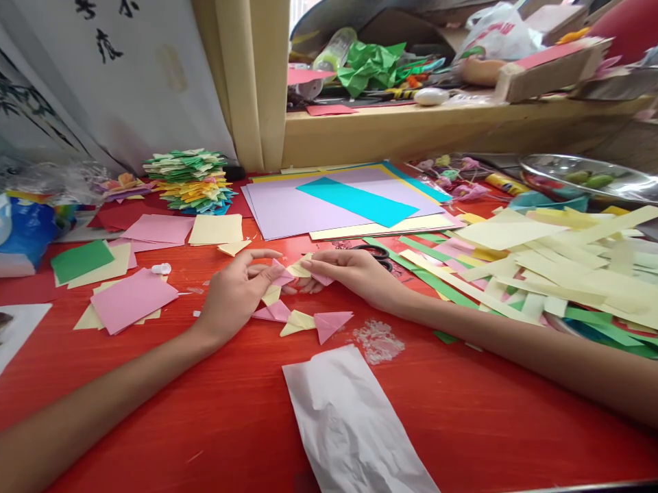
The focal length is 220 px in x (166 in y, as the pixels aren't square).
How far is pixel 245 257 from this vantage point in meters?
0.203

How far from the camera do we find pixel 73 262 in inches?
8.84

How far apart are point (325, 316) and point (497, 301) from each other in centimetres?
19.6

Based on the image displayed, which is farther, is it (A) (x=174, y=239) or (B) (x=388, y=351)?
(A) (x=174, y=239)

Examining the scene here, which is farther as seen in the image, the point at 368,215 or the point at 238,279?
the point at 368,215

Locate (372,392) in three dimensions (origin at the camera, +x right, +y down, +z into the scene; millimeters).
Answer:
(33, 156, 185)

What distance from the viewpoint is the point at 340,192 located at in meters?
0.434

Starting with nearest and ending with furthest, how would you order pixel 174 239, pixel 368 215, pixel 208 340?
pixel 208 340
pixel 174 239
pixel 368 215

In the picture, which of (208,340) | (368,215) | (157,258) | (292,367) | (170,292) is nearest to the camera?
(208,340)

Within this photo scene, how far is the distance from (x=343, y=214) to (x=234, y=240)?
0.615 feet

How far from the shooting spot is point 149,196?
34.5 cm

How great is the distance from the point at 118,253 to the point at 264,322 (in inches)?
9.91

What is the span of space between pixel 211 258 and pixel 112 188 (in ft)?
0.956

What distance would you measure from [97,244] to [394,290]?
40.9cm

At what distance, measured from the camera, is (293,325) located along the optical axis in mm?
213

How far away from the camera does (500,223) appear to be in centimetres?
37.5

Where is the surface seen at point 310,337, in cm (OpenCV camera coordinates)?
(-1.9, 12.0, 21.4)

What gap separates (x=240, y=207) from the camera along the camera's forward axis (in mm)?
370

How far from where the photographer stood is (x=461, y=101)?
0.495 metres

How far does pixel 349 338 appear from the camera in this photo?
0.735ft

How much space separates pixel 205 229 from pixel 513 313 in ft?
1.305

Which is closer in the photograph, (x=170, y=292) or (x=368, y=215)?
(x=170, y=292)

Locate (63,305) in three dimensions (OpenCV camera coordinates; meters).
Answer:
(-0.316, 0.095, 0.187)
